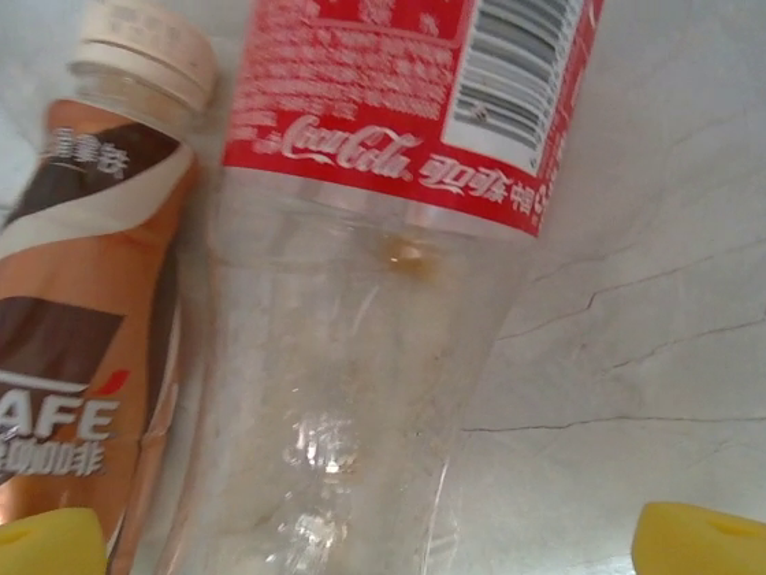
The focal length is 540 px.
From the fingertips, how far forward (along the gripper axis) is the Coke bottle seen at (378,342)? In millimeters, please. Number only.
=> 59
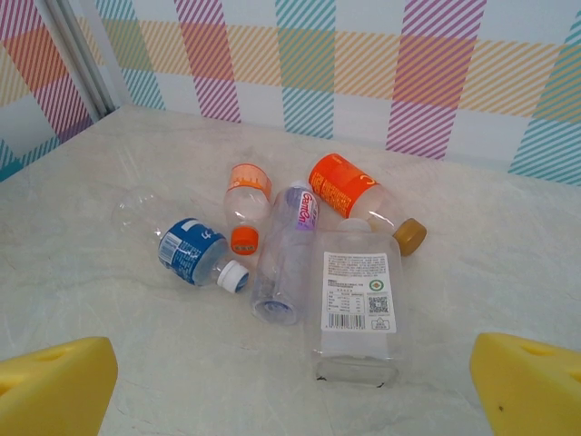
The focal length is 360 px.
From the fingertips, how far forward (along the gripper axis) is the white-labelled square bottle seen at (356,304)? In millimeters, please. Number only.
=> 174
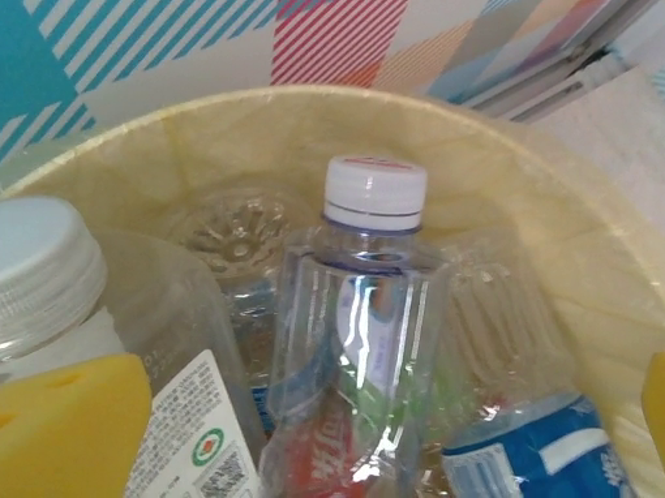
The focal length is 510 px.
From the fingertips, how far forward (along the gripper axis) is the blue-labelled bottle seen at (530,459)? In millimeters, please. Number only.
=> 45
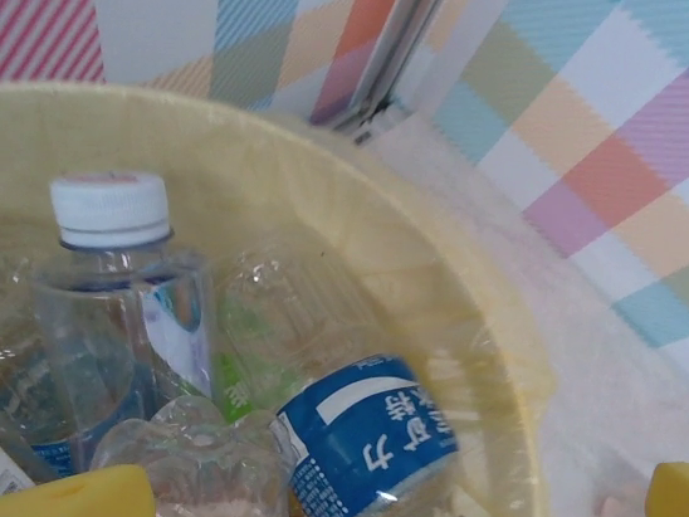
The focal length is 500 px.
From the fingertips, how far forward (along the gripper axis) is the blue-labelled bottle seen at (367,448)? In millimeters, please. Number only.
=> 62
